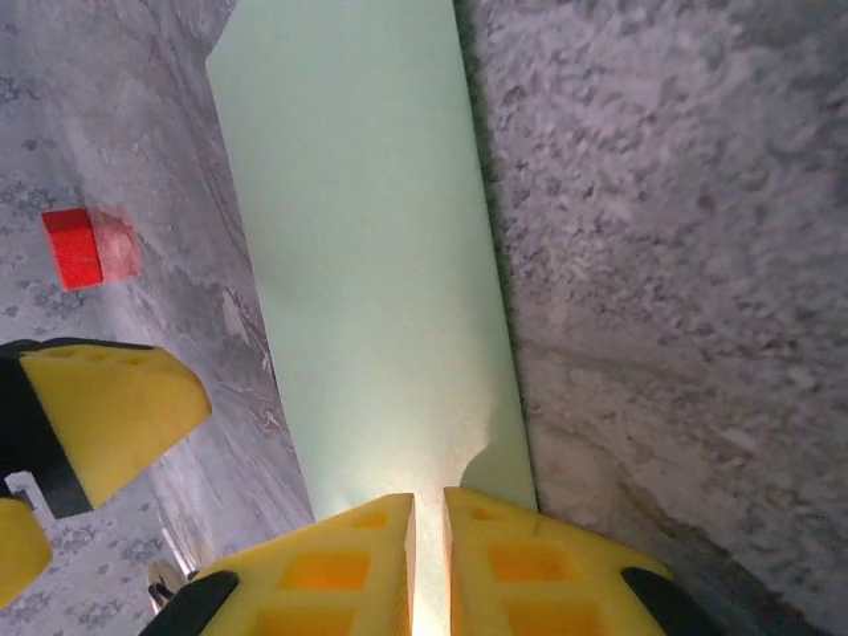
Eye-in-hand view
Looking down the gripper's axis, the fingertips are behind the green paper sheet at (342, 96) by 2.9 cm.
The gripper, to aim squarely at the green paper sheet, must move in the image up.
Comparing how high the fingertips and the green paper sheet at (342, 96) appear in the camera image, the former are lower.
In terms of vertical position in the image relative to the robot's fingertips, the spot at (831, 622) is further down.
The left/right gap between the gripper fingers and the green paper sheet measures 1.5 cm to the left.
